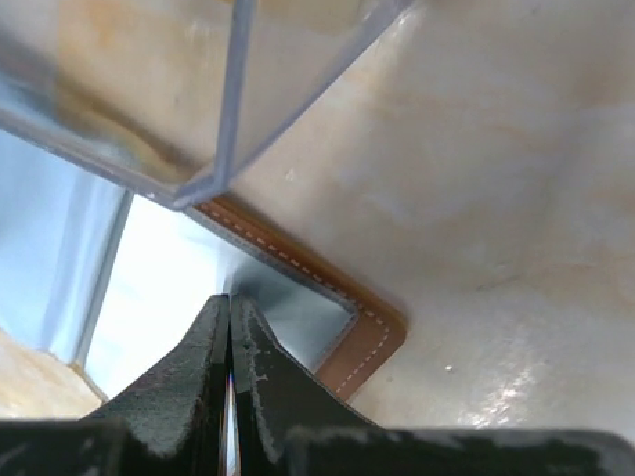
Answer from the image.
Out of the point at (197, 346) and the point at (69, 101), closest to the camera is the point at (197, 346).
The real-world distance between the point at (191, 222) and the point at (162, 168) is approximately 1.5 cm.
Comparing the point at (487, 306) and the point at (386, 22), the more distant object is the point at (487, 306).
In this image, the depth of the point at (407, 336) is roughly 14.0 cm.
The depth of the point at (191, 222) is 14.2 cm.
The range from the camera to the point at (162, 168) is 14.1 cm.
